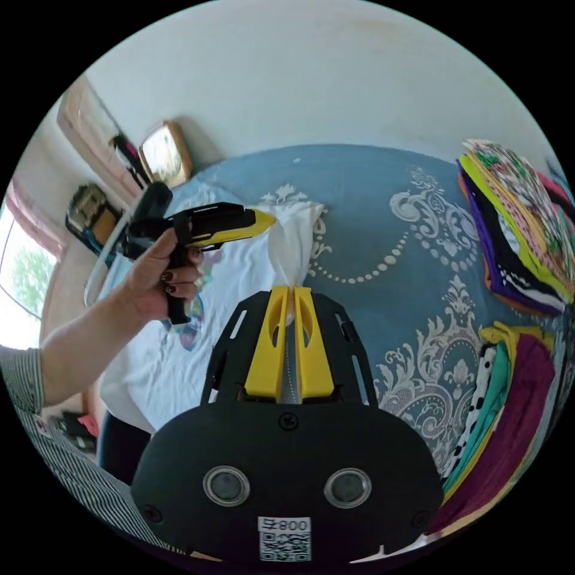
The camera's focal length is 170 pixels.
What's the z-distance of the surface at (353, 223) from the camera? 36.1 centimetres.
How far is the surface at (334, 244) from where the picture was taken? 35.3 centimetres.
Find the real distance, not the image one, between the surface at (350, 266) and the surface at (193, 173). 110.8 centimetres.
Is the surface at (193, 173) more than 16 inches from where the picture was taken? Yep.
